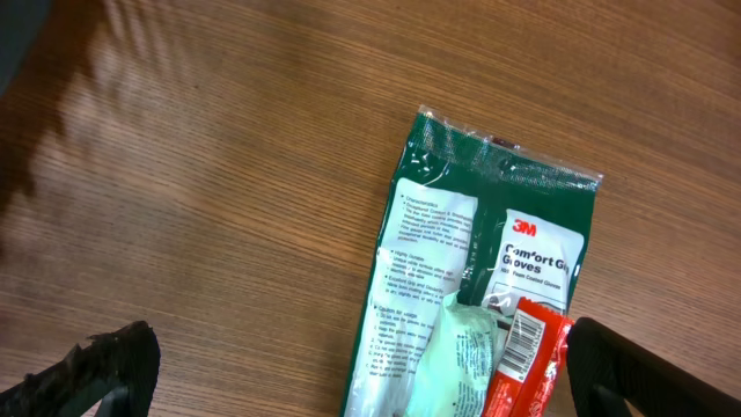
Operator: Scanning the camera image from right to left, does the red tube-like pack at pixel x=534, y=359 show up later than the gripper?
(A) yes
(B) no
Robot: B
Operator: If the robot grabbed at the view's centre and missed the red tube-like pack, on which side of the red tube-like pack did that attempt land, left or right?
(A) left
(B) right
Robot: A
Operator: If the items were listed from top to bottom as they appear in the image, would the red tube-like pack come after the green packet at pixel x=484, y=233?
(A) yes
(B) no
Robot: A
